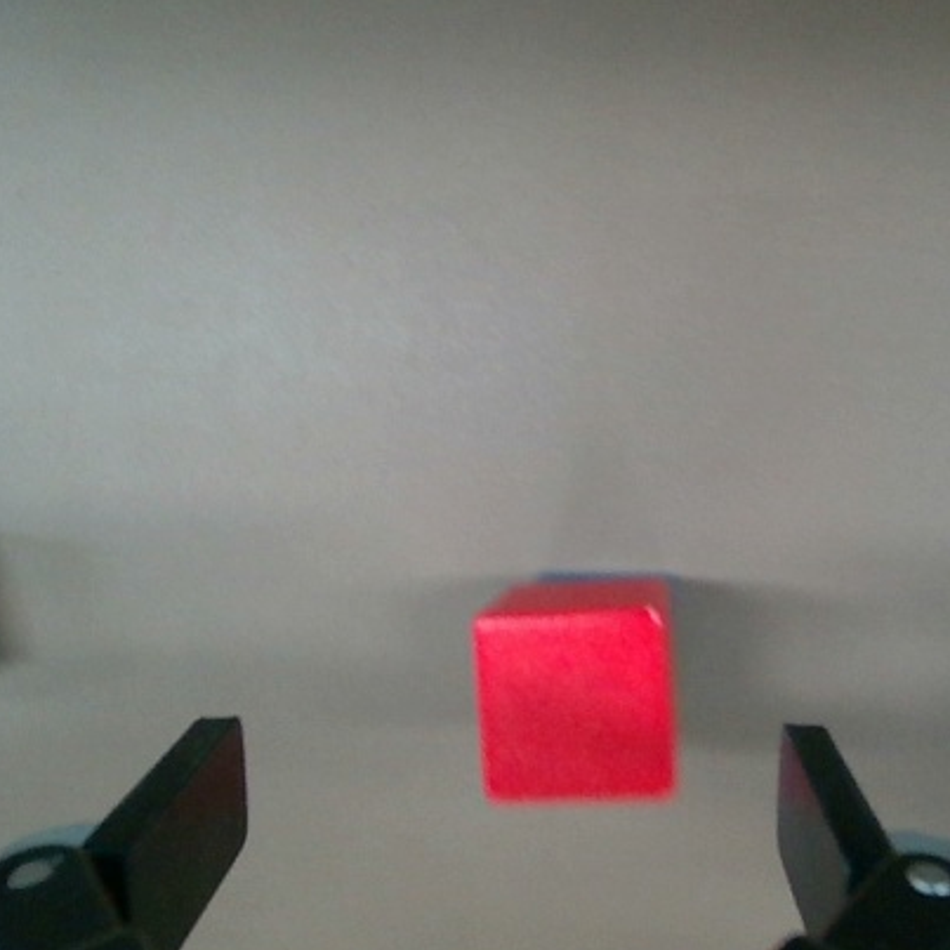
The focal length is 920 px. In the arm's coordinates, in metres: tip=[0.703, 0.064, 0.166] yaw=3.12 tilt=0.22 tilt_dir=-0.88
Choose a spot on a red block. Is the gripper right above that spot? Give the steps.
Red block: at (578, 689)
Going straight down, the gripper lands at: (585, 650)
Offset right in the picture ≈ -0.002 m
Offset up in the picture ≈ -0.010 m
Picture right, in the arm's axes = (cos(yaw), sin(yaw)) = (cos(3.12), sin(3.12)) = (-1.000, 0.022)
Picture up, in the arm's axes = (-sin(yaw), cos(yaw)) = (-0.022, -1.000)
Move = offset right × picture right + offset up × picture up = -0.002 × (-1.000, 0.022) + (-0.010) × (-0.022, -1.000) = (0.002, 0.010) m
Target = tip + move = (0.703, 0.064) + (0.002, 0.010) = (0.705, 0.074) m
Length of the move = √(0.002² + 0.010²) = 0.010 m
Lined up (within 0.02 m)? 0.010 < 0.02, so yes
